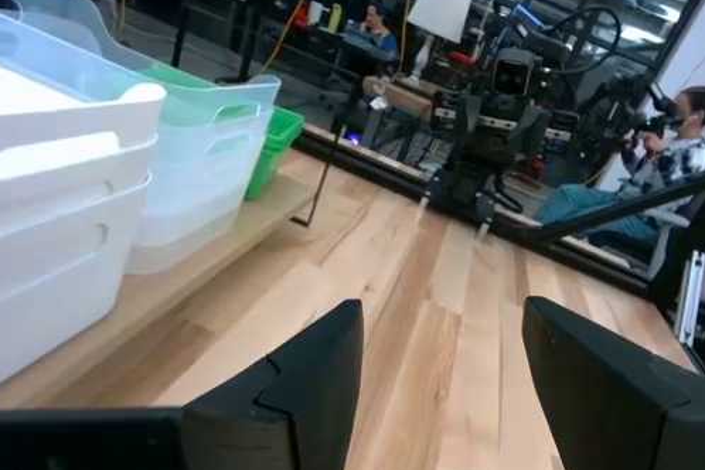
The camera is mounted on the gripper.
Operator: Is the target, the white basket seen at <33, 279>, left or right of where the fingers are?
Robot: left
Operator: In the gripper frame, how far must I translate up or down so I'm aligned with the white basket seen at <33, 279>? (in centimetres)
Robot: 2.4 centimetres down
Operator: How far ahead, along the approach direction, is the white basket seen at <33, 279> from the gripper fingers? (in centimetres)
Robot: ~7.3 centimetres
